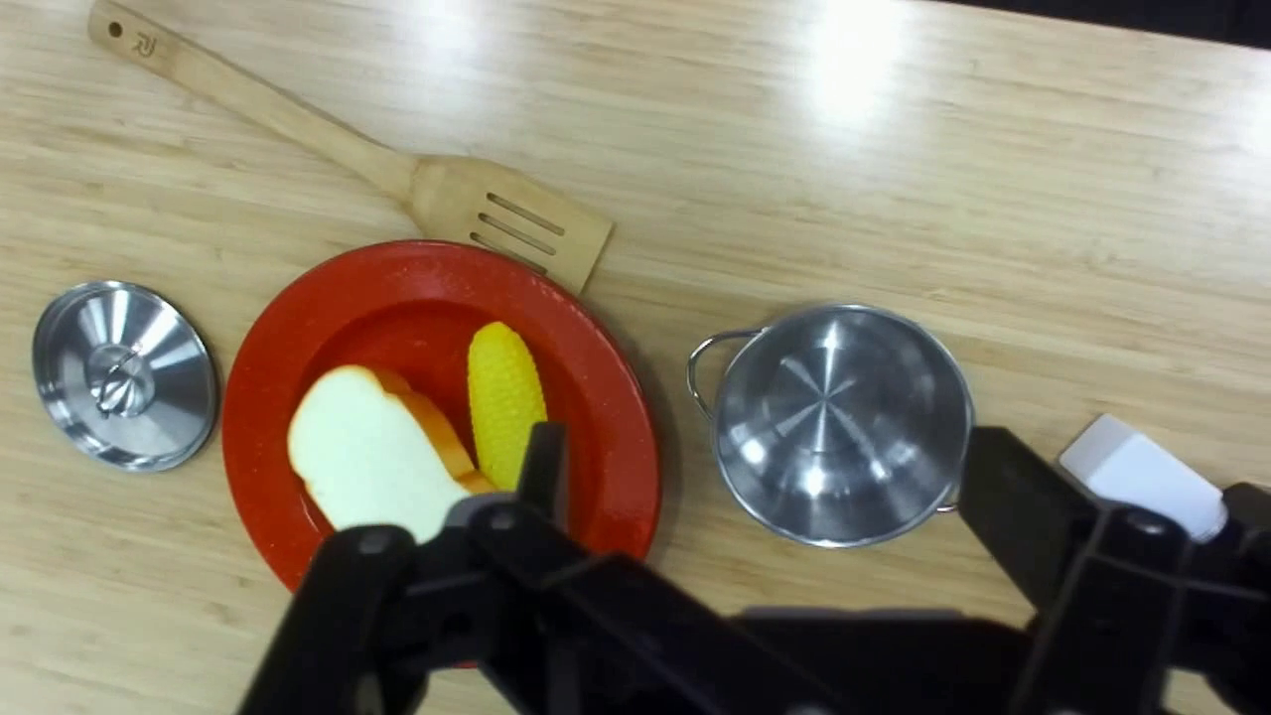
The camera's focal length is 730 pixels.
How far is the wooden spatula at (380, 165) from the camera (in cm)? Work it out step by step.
Actual span ≈ 29.2 cm
Edge pixels: (100, 47), (600, 258)
Apparent span = √((600 − 100)² + (258 − 47)²) = 543 px
Distance = focal length × actual span / apparent span = 730 × 29.2 / 543 = 39.3 cm
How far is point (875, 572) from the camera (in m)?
0.419
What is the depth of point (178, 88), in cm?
39.4
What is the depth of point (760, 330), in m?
0.364
